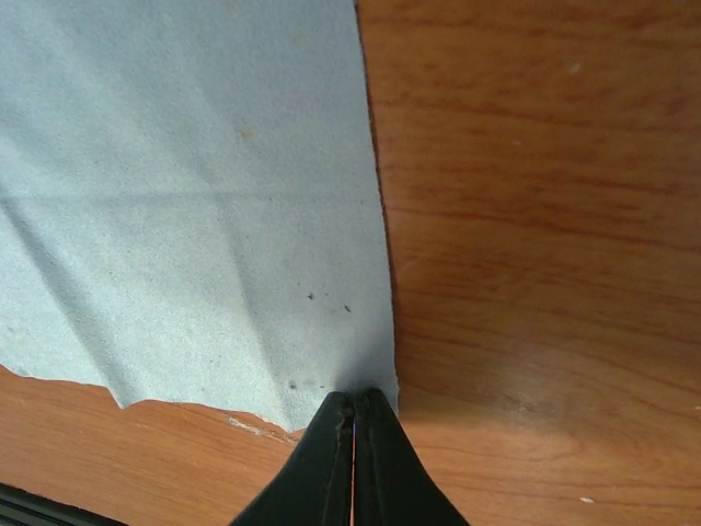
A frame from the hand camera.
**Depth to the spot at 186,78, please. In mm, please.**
64 mm

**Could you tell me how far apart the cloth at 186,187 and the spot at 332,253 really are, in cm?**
2.9 cm

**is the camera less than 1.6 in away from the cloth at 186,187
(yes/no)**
No

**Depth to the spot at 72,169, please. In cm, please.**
8.1 cm

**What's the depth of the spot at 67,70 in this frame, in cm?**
7.0 cm

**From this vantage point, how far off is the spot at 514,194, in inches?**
2.4 in

